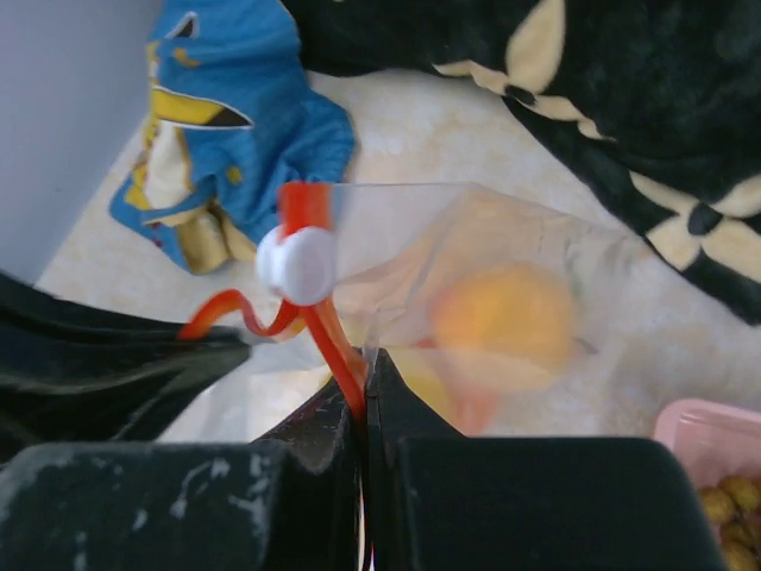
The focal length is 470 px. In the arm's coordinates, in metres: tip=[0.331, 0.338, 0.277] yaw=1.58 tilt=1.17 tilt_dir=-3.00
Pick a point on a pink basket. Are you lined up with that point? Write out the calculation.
Pink basket: at (711, 437)
Spot straight below the gripper: (368, 352)
Error right in the image ≈ 0.173 m
Error up in the image ≈ -0.033 m
Image right, in the arm's axes = (cos(yaw), sin(yaw)) = (cos(1.58), sin(1.58)) = (-0.009, 1.000)
Image up, in the arm's axes = (-sin(yaw), cos(yaw)) = (-1.000, -0.009)
Move = error right · image right + error up · image up = 0.173 · (-0.009, 1.000) + (-0.033) · (-1.000, -0.009) = (0.031, 0.173) m
Goal = tip + move = (0.331, 0.338) + (0.031, 0.173) = (0.362, 0.511) m
Length of the move = √(0.031² + 0.173²) = 0.176 m
Lined up (within 0.02 m)? 0.176 ≥ 0.02, so no
